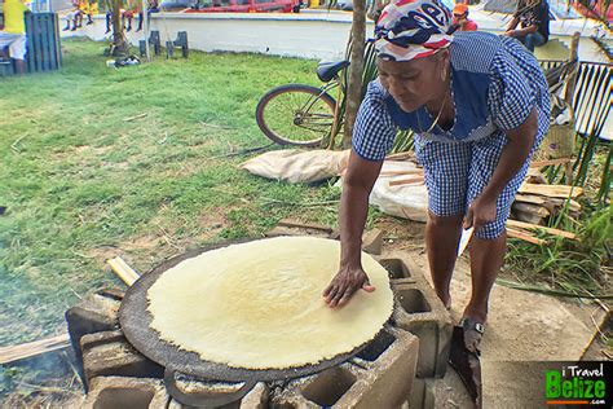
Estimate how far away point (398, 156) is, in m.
4.29
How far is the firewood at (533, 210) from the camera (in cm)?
338.3
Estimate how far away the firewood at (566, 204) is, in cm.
340.4
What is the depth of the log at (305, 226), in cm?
252.7
